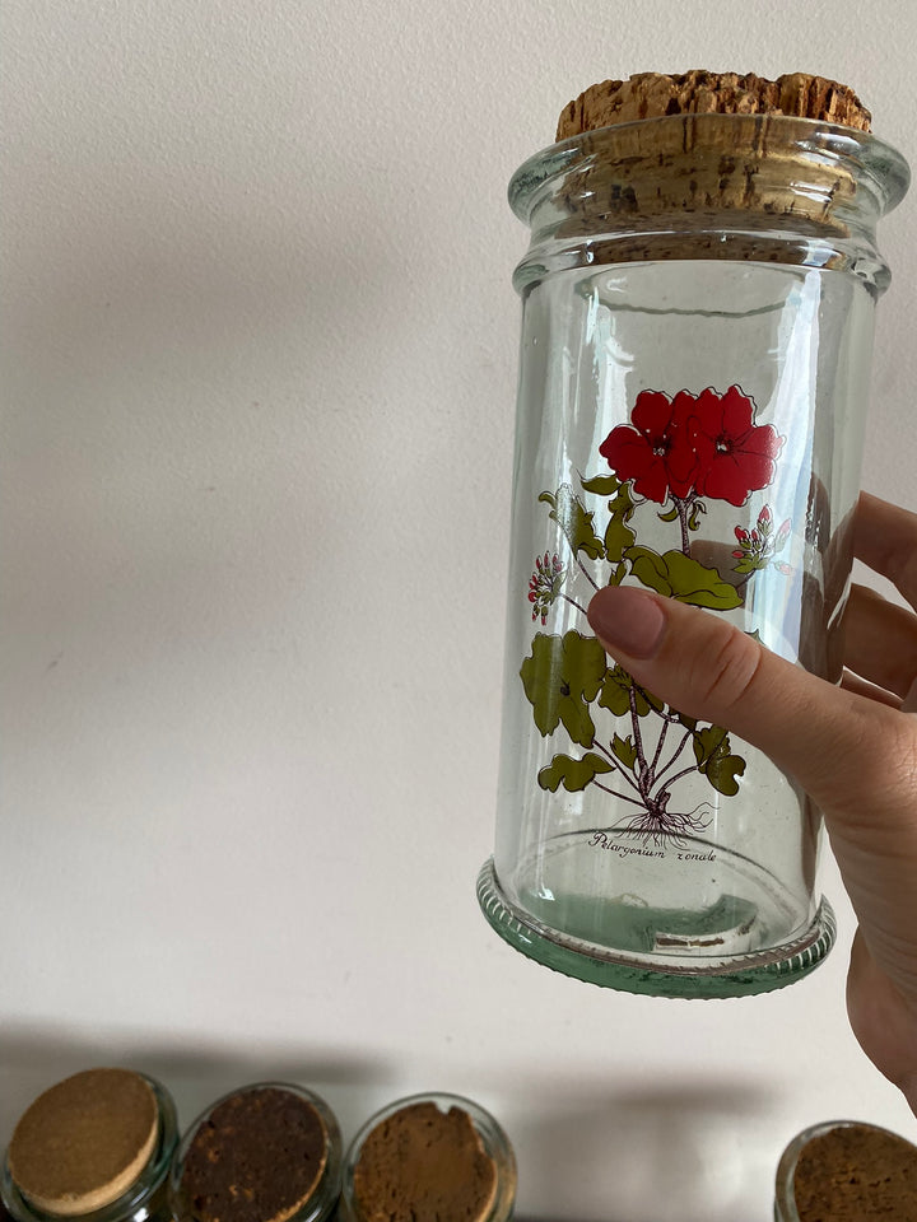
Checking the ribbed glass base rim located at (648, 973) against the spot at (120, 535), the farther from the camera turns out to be the spot at (120, 535).
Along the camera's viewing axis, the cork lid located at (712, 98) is twenty-one centimetres out.
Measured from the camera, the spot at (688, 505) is twenty-three centimetres away.
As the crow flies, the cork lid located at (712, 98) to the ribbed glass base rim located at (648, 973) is twenty centimetres.
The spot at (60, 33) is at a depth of twenty-nine centimetres.
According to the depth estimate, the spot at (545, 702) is twenty-five centimetres from the camera.
